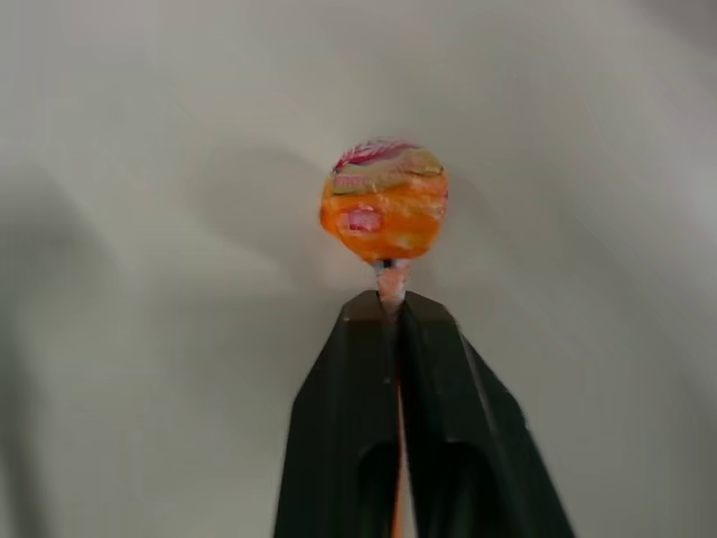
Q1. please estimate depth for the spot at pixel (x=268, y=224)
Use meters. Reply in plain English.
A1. The z-distance from the camera to the spot at pixel (x=268, y=224) is 0.104 m.

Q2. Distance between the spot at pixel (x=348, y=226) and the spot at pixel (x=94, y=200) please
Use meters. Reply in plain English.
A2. As the crow flies, the spot at pixel (x=348, y=226) to the spot at pixel (x=94, y=200) is 0.057 m.

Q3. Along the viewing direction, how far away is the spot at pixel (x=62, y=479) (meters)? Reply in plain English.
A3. The spot at pixel (x=62, y=479) has a depth from the camera of 0.087 m.

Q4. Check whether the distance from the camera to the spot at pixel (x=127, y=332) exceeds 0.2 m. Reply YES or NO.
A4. NO

